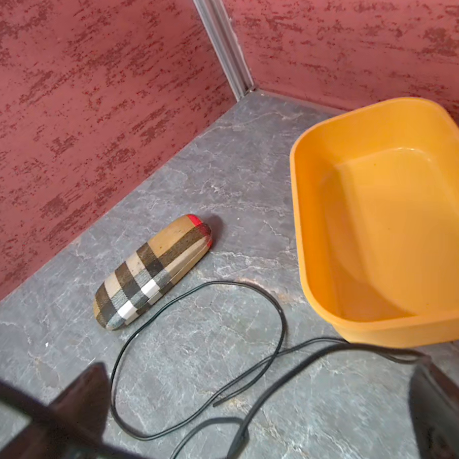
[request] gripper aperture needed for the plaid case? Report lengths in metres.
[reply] Just about 0.061 m.
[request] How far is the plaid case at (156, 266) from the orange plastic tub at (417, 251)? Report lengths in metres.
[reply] I'd say 0.281 m.
